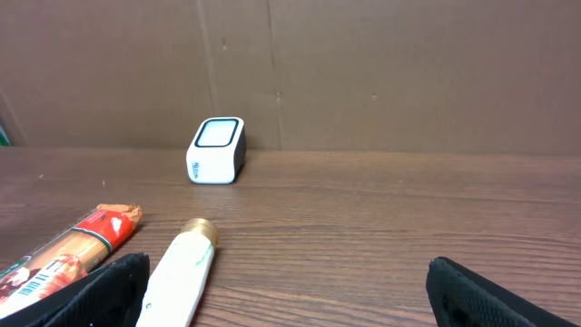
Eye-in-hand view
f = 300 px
offset from gripper axis to the tube @ x=176, y=282 - left by 11.1 cm, then down by 15.8 cm
the white barcode scanner L-R distance from jaws - left by 13.0 cm
axial distance tip to the tube @ x=176, y=282 - 14.1 cm
